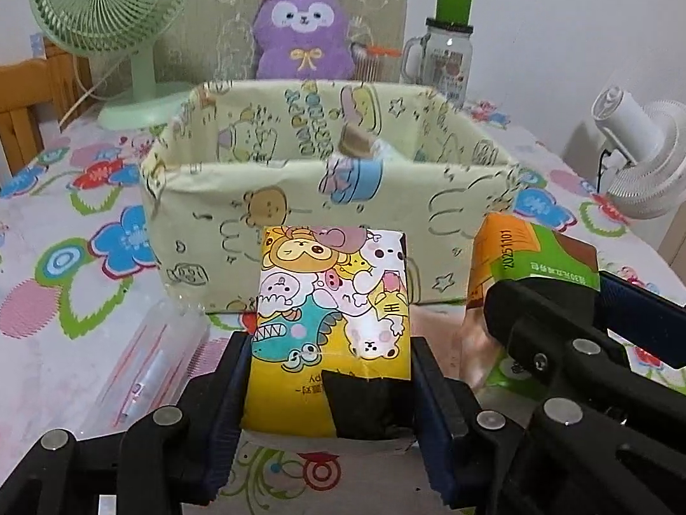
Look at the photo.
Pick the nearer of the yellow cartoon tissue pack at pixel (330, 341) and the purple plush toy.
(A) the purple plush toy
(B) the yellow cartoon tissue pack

B

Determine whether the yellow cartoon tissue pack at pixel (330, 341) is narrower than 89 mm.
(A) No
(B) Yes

B

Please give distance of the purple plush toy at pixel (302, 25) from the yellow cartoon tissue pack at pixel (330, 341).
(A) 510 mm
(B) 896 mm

A

